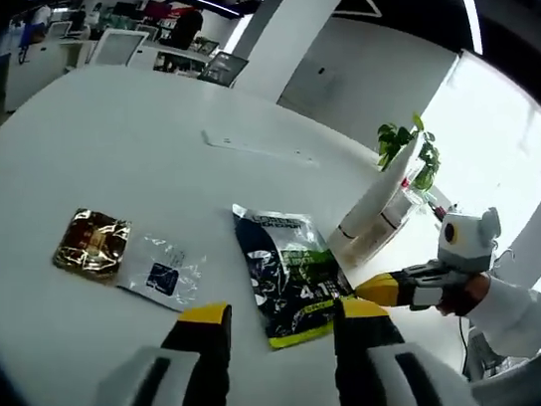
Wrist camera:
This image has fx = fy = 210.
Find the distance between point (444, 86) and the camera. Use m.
around 1.565 m
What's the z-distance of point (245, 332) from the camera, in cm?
around 13.9 cm
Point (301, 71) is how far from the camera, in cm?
around 316.7 cm
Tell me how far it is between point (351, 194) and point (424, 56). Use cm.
around 284.4 cm
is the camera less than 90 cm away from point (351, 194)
yes
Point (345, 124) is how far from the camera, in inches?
around 103.8 in
